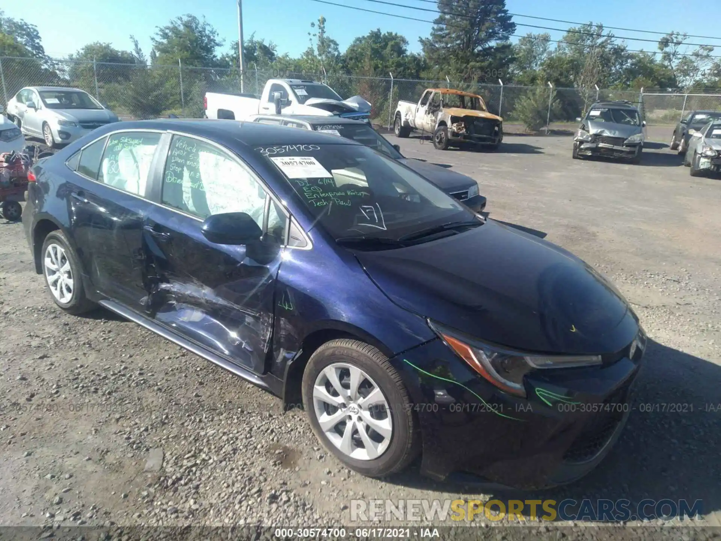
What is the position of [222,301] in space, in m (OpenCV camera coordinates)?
(-0.83, 0.19, 3.23)

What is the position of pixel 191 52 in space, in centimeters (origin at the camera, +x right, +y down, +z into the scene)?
(-1666, -2143, 5281)

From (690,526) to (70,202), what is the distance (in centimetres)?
453

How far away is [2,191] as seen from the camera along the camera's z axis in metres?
7.15

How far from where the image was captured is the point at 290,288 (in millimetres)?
2869

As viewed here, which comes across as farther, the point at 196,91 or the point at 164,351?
the point at 196,91

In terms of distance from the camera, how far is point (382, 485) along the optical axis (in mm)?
2746

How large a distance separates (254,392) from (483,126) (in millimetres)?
16176

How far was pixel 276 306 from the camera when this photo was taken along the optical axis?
2.93m

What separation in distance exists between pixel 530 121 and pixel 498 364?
28.1 metres

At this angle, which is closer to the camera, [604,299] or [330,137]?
[604,299]

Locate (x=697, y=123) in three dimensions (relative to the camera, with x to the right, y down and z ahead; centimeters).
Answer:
(1125, -490, 1791)

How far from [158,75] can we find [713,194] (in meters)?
20.1

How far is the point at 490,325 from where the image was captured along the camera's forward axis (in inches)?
98.8

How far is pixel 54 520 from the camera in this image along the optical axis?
2.47m

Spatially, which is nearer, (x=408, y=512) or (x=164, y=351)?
(x=408, y=512)

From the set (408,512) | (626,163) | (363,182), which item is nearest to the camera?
(408,512)

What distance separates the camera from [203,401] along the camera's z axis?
3420 millimetres

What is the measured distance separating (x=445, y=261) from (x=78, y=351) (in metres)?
2.82

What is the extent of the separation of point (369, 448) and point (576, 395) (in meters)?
1.02

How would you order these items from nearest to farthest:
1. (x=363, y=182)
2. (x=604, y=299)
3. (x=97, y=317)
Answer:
1. (x=604, y=299)
2. (x=363, y=182)
3. (x=97, y=317)

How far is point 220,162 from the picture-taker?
134 inches

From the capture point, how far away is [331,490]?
2.71 metres
